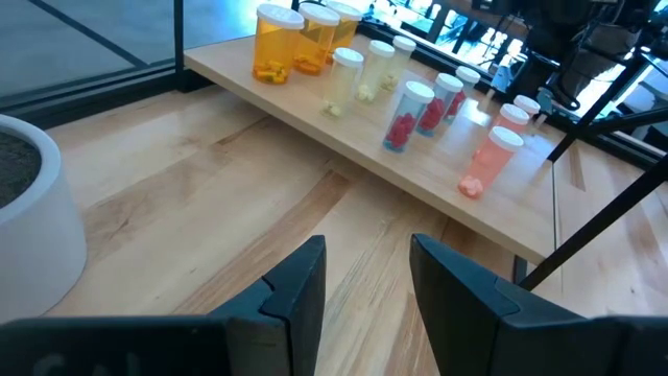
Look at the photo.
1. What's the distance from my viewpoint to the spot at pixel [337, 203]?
The depth is 301 millimetres.
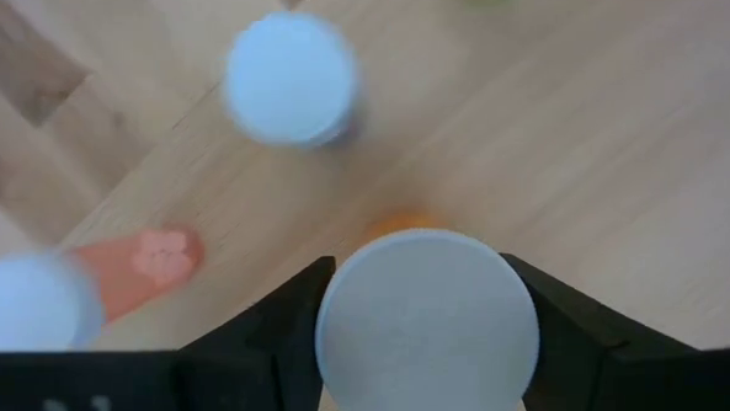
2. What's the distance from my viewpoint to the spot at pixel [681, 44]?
The depth is 135 millimetres.
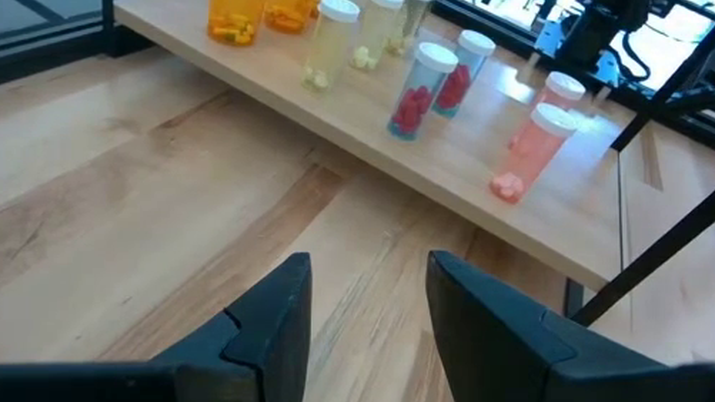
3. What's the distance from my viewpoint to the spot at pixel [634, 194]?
The depth is 464 millimetres.
